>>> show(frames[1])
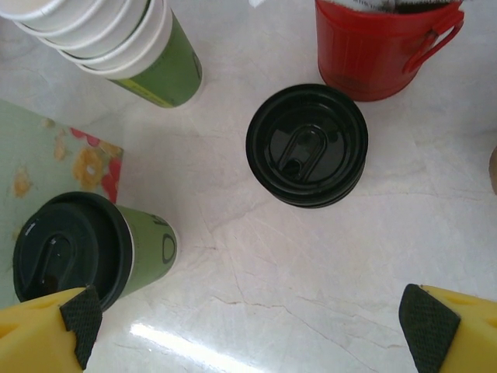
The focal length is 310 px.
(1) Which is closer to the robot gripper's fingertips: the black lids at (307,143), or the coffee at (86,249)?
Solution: the coffee
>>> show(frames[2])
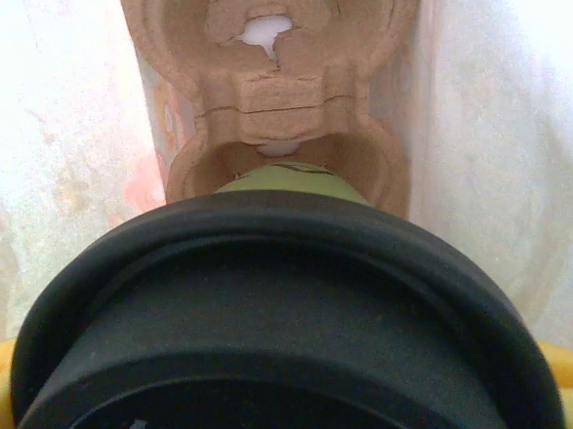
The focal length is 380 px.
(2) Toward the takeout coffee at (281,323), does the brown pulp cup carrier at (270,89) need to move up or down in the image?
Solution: down
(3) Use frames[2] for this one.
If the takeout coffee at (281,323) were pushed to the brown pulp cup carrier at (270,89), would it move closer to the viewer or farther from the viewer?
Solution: farther
